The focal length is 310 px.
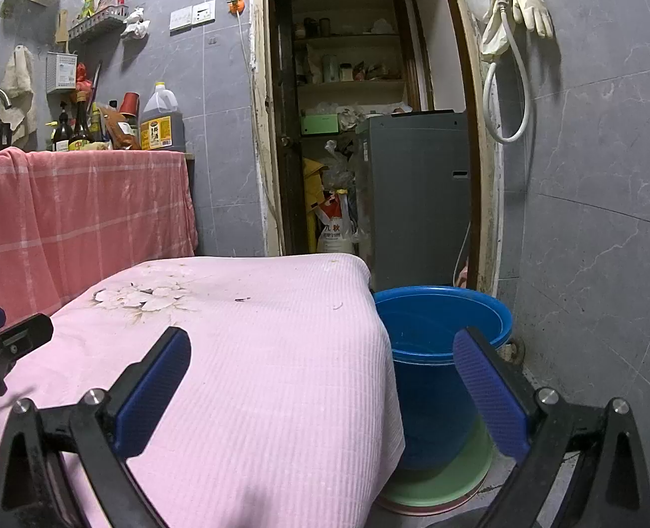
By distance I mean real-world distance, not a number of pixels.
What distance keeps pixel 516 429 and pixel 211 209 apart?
3.175 feet

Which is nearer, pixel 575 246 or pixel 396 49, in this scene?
pixel 575 246

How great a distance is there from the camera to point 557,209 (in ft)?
2.208

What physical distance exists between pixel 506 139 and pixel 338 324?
0.776 meters

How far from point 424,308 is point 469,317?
94 millimetres

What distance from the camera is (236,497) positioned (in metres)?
0.131

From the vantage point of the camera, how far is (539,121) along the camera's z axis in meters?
0.672

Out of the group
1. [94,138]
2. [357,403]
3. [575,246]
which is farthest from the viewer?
[94,138]

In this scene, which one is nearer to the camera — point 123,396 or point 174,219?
point 123,396

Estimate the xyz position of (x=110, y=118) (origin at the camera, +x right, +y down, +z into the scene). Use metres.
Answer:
(-0.643, -0.423, 0.674)

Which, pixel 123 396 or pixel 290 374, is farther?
pixel 290 374

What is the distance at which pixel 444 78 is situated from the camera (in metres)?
1.434

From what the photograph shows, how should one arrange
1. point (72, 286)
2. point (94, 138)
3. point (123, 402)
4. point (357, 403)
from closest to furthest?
point (123, 402) < point (357, 403) < point (72, 286) < point (94, 138)

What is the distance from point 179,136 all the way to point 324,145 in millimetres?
1173

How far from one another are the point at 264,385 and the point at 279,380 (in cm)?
1.2

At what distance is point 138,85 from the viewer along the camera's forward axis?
787mm

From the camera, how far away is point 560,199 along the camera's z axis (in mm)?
650

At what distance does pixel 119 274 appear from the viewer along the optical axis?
487 mm

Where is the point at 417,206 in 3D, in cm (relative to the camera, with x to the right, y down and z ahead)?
(39.5, -24.3, 125.0)

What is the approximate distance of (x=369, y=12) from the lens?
67.29 inches

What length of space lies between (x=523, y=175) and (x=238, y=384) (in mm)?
1004

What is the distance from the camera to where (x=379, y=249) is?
1315mm

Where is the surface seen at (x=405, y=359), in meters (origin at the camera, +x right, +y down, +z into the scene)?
(0.099, 0.119, 0.359)
